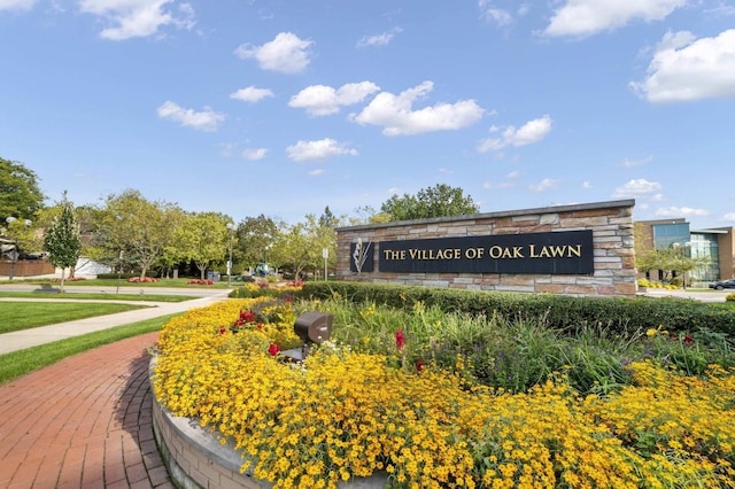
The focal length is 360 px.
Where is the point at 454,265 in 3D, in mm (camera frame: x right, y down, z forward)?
(2086, 511, 8750)

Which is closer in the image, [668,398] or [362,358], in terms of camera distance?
[668,398]

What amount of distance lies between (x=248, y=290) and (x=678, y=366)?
12.6m

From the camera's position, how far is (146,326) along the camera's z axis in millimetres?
9094

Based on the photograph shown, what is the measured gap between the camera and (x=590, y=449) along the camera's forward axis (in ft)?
6.19

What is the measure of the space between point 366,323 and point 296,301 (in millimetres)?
3132

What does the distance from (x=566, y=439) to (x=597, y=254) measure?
6043mm

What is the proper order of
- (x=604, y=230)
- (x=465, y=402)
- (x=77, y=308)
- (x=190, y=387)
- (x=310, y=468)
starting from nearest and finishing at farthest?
(x=310, y=468), (x=465, y=402), (x=190, y=387), (x=604, y=230), (x=77, y=308)

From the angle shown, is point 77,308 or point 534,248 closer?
point 534,248

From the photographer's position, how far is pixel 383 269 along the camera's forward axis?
10203mm

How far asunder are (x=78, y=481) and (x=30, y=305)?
41.9 ft

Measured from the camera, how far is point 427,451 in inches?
75.9

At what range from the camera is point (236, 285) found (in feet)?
93.5

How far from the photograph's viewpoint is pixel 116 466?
120 inches

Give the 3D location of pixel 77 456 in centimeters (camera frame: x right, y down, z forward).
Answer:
(-255, 186, 320)

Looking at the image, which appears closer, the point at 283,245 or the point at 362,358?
the point at 362,358

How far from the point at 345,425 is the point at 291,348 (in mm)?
2887

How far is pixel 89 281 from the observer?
26.4 metres

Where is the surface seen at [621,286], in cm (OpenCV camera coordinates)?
(462, 76, 661)

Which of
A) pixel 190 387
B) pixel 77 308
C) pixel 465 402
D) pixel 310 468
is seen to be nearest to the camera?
pixel 310 468

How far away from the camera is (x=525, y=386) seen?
130 inches

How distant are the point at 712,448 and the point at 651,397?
443 millimetres

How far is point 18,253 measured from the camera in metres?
36.5
